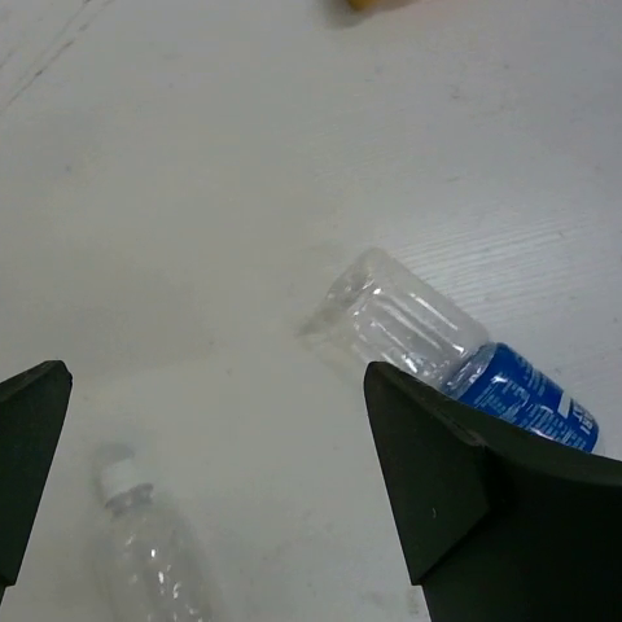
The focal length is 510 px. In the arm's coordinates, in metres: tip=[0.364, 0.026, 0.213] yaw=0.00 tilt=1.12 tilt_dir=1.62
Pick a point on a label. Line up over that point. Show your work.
Label: pixel (512, 389)
Where the gripper would land: (270, 408)
Error right in the picture ≈ 0.136 m
Error up in the picture ≈ 0.005 m
Picture right, in the arm's axes = (cos(yaw), sin(yaw)) = (cos(0.00), sin(0.00)) = (1.000, 0.000)
Picture up, in the arm's axes = (-sin(yaw), cos(yaw)) = (0.000, 1.000)
Move = error right * picture right + error up * picture up = 0.136 * (1.000, 0.000) + 0.005 * (0.000, 1.000) = (0.136, 0.005) m
Target = tip + move = (0.364, 0.026) + (0.136, 0.005) = (0.500, 0.031) m
Distance to move = sqrt(0.136^2 + 0.005^2) = 0.136 m
Already lined up (within 0.02 m)? 0.136 >= 0.02, so no
